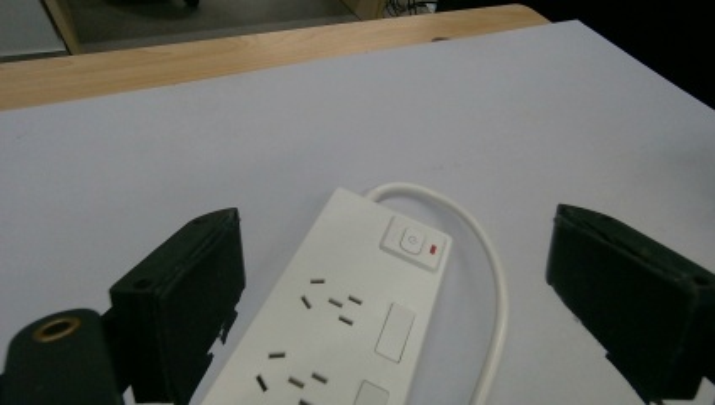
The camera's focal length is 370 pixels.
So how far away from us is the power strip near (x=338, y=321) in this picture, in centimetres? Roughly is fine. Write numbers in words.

nineteen centimetres

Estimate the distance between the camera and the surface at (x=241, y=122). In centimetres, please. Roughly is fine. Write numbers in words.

thirty centimetres

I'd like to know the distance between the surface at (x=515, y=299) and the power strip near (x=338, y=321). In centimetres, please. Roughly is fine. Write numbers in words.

thirteen centimetres

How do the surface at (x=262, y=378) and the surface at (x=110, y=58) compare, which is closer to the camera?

the surface at (x=262, y=378)

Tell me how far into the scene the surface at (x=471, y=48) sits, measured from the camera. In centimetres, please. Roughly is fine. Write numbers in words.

forty-five centimetres

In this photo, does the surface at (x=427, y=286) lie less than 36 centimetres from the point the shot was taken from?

yes

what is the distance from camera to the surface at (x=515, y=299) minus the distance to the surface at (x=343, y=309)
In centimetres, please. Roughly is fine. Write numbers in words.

five centimetres

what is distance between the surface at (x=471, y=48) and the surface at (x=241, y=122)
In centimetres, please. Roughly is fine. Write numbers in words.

thirty-one centimetres

